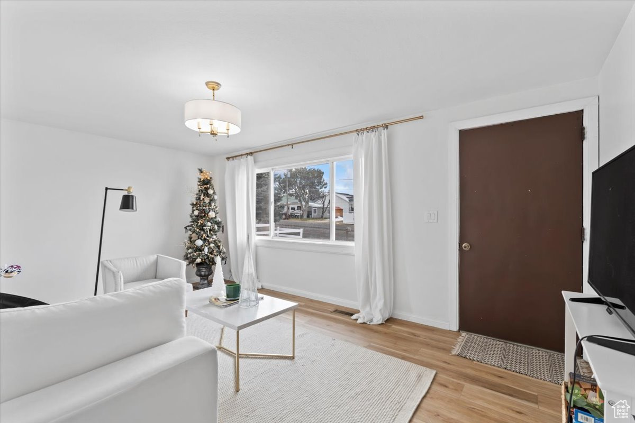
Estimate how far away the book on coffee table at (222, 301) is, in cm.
244.3
